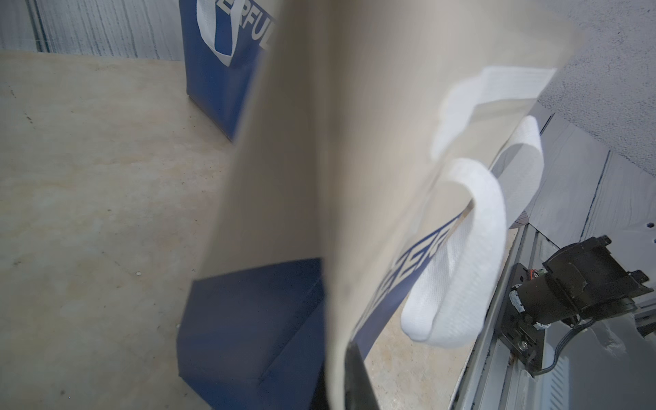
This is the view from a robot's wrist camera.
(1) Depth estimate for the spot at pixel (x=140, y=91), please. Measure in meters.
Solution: 0.35 meters
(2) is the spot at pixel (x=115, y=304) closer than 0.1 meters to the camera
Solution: No
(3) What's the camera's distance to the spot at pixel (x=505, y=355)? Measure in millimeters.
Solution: 323 millimeters
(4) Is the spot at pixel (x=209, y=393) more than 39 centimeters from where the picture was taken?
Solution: No
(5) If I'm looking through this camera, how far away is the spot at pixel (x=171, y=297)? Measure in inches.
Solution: 8 inches
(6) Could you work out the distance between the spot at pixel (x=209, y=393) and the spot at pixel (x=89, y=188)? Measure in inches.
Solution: 9 inches
